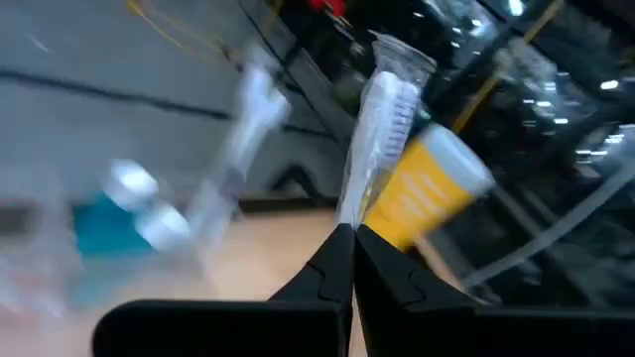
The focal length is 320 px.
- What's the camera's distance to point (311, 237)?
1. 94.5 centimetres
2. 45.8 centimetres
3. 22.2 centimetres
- 2. 45.8 centimetres
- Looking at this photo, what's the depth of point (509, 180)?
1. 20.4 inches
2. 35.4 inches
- 2. 35.4 inches
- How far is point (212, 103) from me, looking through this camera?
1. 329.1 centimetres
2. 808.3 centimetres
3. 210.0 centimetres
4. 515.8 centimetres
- 3. 210.0 centimetres
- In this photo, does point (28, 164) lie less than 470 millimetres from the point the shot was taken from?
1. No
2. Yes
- 1. No
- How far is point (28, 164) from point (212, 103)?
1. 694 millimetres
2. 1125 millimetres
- 2. 1125 millimetres
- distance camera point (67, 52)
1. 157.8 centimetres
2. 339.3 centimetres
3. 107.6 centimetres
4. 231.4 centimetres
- 1. 157.8 centimetres
